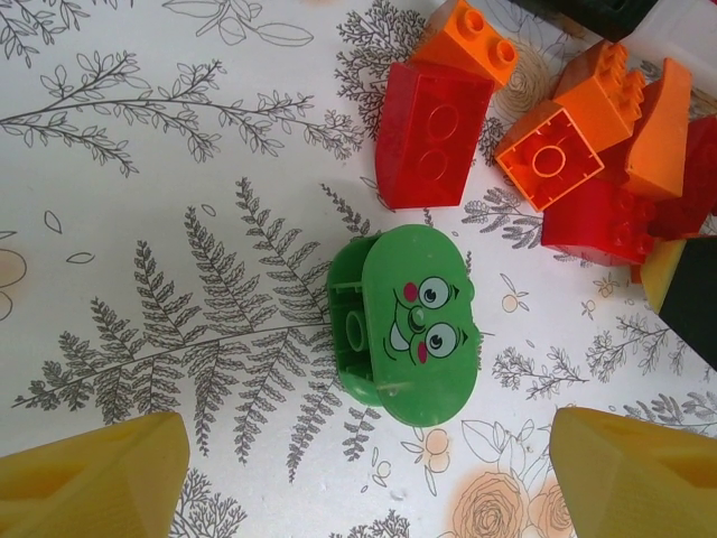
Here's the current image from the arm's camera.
Operator: Toward the orange brick near (598, 92): must the red lego near (437, 103) shift left or right in the frame?
Robot: right
Operator: Moving the orange brick near (598, 92) toward the green face brick near (407, 336): is that a move to the left or to the right in this view?
Robot: left
Operator: The red lego near (437, 103) doesn't move. Which direction in the frame, up or down, does the green face brick near (407, 336) have to travel to reach it?
Robot: up
Operator: Is a finger opening of 10 cm wide enough for the green face brick near (407, 336)?
Robot: yep
